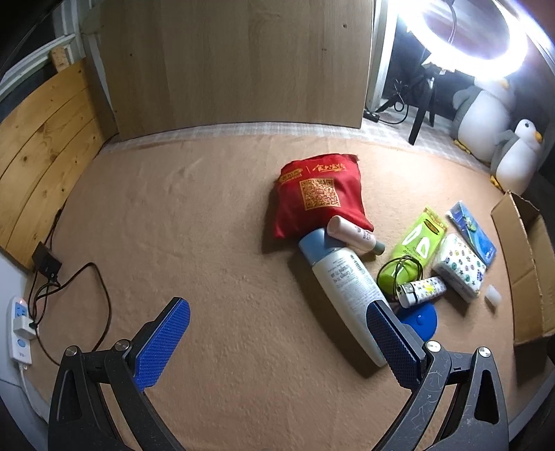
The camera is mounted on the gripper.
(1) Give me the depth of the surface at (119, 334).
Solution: 0.176 metres
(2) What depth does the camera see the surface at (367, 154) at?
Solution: 0.327 metres
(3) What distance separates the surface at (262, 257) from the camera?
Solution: 0.229 metres
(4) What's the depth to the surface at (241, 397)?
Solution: 0.151 metres
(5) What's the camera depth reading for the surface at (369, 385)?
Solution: 0.152 metres
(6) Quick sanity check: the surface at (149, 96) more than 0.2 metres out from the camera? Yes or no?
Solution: yes
